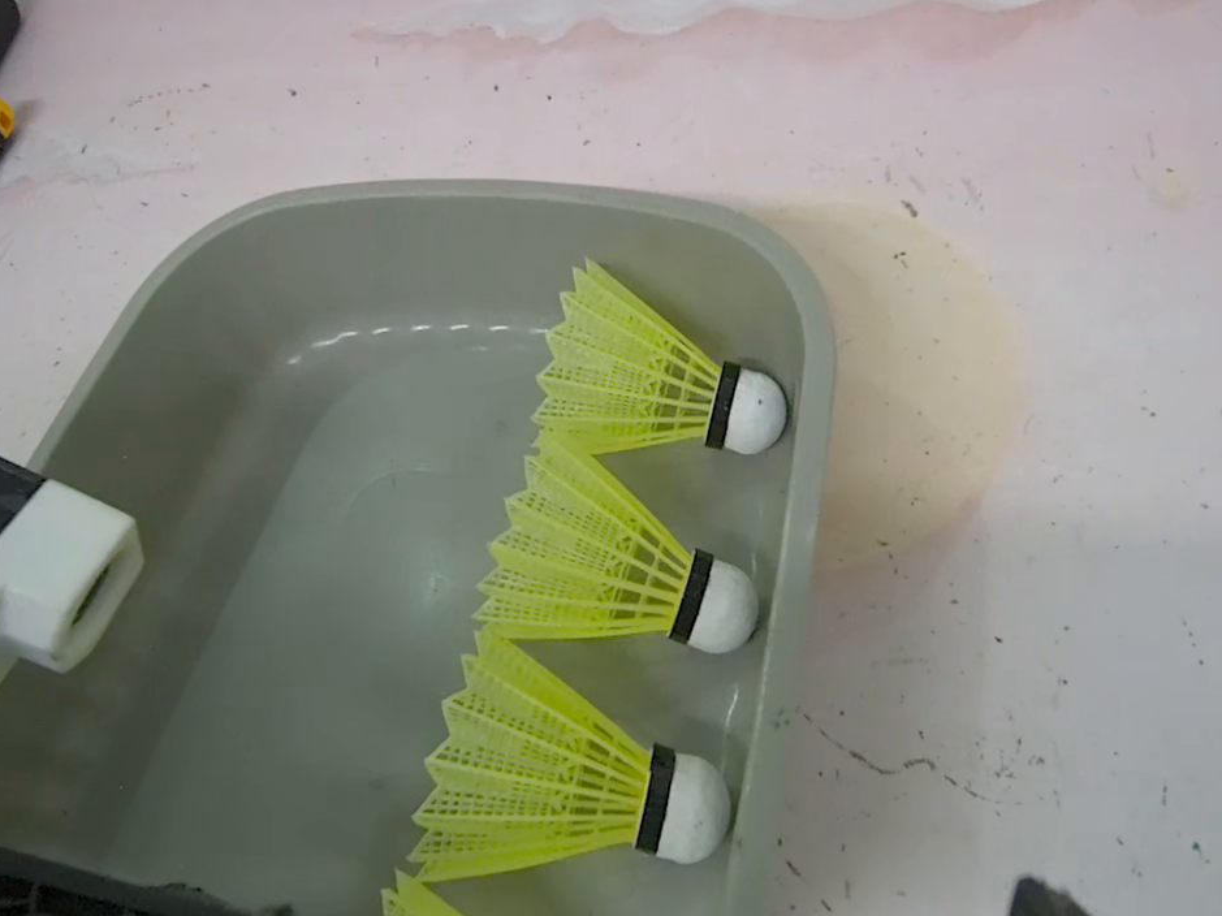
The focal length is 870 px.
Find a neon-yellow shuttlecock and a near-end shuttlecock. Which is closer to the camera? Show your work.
Neon-yellow shuttlecock: at (551, 785), depth ~ 21.9 cm
Near-end shuttlecock: at (638, 389), depth ~ 27.6 cm
Depths: 21.9 < 27.6
Closer to the camera: neon-yellow shuttlecock
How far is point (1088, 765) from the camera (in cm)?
23.7
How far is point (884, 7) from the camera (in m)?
0.395
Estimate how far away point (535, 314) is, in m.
0.337
